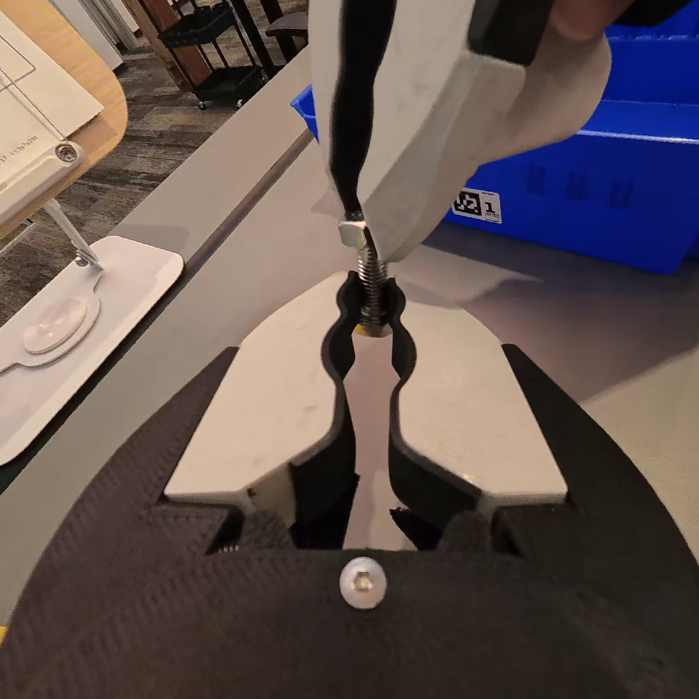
Need depth of the silver bolt at <370, 276> from the camera.

0.120 m

Does the spot at pixel <229, 72> appear deeper in the image than the spot at pixel <307, 539>? True or false?

true

What's the camera's distance to the spot at pixel <72, 116>?

0.278 m

what's the real distance the silver bolt at <370, 276> to the hex nut at <353, 233>

0.015 m

i need the depth for the hex nut at <353, 233>

0.110 m

Need the closer of the spot at pixel <451, 329> and the blue bin at <622, 188> to the camera.

the spot at pixel <451, 329>

Is the grey table at <673, 395> farther from the camera than the spot at pixel <533, 249>? True or false?

false

Which is closer to where the photo was taken from, the spot at pixel <565, 171> or the spot at pixel <275, 81>?

the spot at pixel <565, 171>

